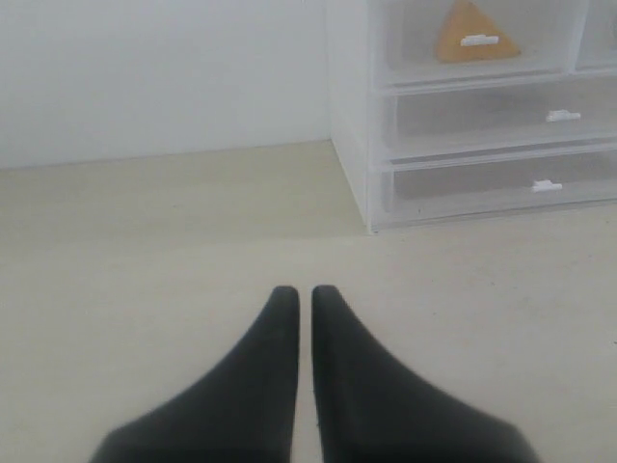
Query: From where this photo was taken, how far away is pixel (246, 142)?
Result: 68.9 centimeters
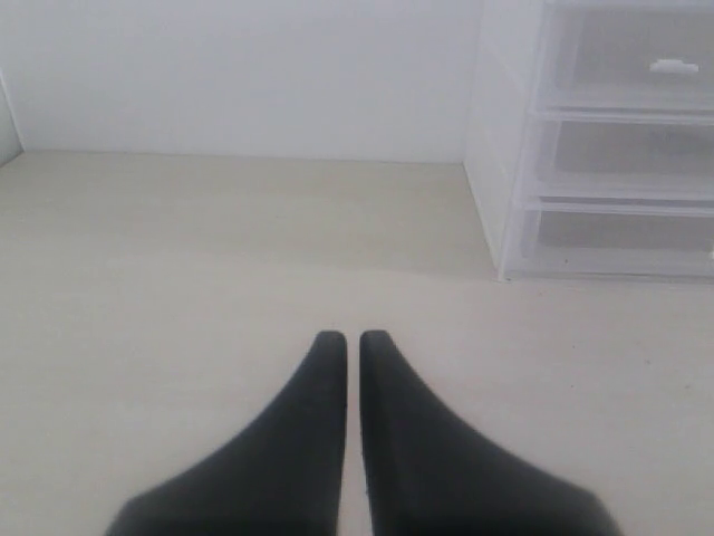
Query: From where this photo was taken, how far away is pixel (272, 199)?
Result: 60.3 centimeters
